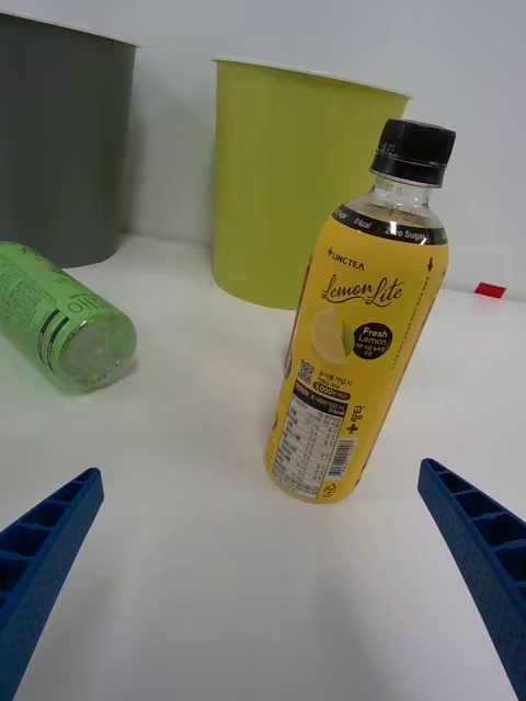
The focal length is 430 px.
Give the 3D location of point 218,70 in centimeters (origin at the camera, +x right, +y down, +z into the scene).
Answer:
(-4.1, -27.1, 41.0)

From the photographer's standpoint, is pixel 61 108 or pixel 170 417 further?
pixel 61 108

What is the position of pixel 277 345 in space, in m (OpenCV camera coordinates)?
(0.016, -0.006, 0.417)

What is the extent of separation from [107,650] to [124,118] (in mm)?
479

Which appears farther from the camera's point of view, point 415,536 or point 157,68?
point 157,68

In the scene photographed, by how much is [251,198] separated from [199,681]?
0.386 metres

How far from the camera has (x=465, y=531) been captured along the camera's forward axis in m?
0.110

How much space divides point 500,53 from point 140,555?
624 mm

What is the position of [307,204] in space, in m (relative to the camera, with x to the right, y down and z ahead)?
(0.045, -0.144, 0.421)

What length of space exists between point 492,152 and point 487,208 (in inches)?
2.82

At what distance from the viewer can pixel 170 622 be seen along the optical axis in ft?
0.627

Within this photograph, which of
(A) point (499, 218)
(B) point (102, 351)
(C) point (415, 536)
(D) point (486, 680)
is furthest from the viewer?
(A) point (499, 218)

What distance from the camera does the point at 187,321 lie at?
428 millimetres

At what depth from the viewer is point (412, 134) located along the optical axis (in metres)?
0.170

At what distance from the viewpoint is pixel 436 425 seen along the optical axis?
35.0 cm

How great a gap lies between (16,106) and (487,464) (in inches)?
19.49

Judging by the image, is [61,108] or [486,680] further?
[61,108]

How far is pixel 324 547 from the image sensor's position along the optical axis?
0.237 metres

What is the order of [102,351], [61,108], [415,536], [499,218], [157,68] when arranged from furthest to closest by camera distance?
[499,218] → [157,68] → [61,108] → [102,351] → [415,536]

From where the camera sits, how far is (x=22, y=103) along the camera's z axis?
380 millimetres

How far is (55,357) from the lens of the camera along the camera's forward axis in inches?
11.05

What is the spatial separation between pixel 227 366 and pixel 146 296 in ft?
0.481

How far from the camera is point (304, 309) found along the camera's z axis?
0.218m
